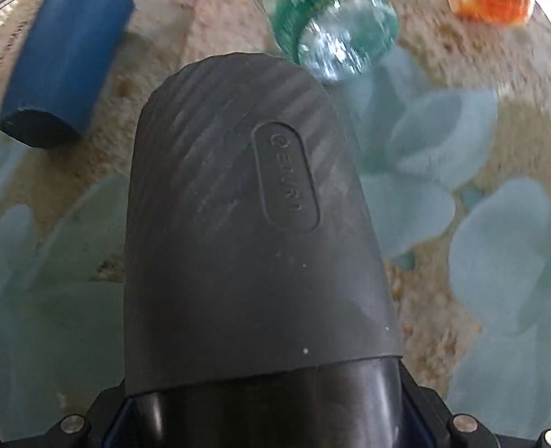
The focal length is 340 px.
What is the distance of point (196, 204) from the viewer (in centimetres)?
8.1

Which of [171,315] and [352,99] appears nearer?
[171,315]

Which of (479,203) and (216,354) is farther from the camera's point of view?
(479,203)

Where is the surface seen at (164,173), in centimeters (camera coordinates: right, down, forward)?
(-3.0, -1.4, 8.9)

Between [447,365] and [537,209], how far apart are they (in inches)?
3.61

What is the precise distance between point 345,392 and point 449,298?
0.09 metres

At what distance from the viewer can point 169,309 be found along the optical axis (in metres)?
0.07

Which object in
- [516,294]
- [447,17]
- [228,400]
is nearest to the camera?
[228,400]

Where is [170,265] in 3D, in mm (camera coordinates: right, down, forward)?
(-24, 9, 76)

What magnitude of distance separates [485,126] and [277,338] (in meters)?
0.15

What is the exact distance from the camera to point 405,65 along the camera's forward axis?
157 mm

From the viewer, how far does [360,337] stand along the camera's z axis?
71mm

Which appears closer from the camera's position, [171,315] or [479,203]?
[171,315]

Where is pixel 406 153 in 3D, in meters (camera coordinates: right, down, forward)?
(0.059, -0.033, 0.146)

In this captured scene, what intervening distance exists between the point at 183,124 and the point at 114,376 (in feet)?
0.36

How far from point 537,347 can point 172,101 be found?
0.19m

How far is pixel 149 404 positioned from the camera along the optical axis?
0.07m

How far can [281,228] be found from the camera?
78 mm

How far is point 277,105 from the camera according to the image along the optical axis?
0.10m

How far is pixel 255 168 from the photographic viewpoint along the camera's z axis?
84 millimetres

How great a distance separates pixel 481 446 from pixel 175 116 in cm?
12.3

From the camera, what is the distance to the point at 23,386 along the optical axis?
0.13 meters

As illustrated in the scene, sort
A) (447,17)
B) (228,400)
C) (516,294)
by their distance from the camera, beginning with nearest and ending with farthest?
(228,400)
(516,294)
(447,17)
